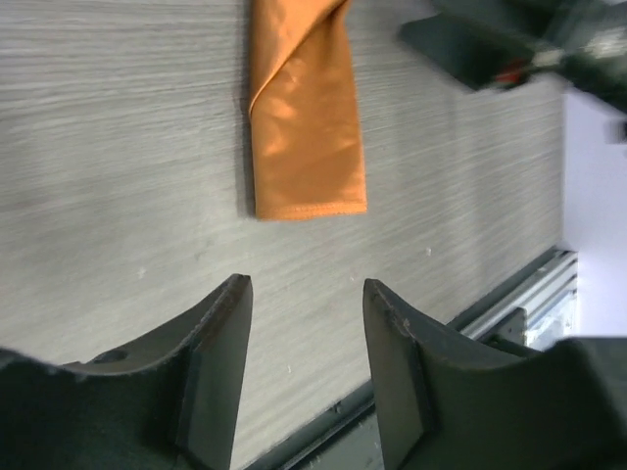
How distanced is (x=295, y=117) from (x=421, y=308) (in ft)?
0.831

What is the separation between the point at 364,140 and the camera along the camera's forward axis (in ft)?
1.082

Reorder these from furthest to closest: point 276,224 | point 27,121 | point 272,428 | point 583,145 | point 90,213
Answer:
point 583,145 > point 272,428 > point 276,224 > point 90,213 > point 27,121

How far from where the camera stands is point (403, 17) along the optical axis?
0.340 m

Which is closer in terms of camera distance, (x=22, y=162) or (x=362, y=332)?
(x=22, y=162)

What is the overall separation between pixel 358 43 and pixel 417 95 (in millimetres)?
86

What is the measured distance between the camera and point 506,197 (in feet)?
1.630

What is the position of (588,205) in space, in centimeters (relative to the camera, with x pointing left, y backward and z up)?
(-45.7, -63.4, 5.3)

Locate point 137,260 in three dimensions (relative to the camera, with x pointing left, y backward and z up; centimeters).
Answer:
(10.6, -22.8, -1.4)

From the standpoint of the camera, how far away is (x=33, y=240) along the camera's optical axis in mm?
196

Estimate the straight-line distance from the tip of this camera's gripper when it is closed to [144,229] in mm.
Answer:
128

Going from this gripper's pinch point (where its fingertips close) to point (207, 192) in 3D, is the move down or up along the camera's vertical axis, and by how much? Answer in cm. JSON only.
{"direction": "up", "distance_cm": 4.7}

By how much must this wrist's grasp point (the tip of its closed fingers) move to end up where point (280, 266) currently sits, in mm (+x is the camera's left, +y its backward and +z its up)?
(22, -143, -4)

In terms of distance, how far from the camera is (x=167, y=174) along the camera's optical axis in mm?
233

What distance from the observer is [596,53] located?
24.9cm

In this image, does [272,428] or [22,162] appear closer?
[22,162]

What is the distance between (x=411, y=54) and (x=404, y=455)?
1.157ft

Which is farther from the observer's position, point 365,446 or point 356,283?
point 365,446

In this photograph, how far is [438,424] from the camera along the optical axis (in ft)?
0.204

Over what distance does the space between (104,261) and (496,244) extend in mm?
449

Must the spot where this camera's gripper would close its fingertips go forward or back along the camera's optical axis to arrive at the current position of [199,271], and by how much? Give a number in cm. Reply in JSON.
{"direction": "forward", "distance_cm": 10.4}

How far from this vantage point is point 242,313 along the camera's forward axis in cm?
12.6

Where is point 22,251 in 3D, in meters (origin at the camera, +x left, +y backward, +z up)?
(0.149, -0.193, -0.007)

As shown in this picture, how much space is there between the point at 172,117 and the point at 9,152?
8.4cm

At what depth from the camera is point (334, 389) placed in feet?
1.128

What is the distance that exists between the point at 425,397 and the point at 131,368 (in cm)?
5.1

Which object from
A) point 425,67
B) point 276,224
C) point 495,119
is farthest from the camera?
point 495,119
